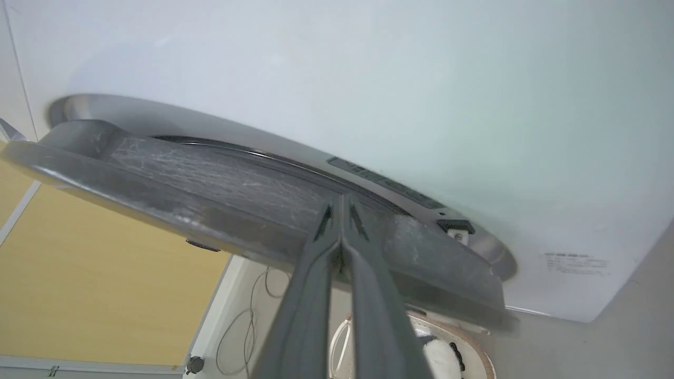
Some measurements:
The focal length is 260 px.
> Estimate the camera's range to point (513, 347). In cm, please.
49.2 centimeters, roughly.
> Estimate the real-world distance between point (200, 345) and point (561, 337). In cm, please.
125.0 centimeters or so.
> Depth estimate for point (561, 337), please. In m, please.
The camera is 0.458 meters from point (561, 337).
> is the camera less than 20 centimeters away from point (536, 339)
no
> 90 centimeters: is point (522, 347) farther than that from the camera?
no
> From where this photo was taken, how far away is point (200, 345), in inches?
Roughly 43.0 inches.
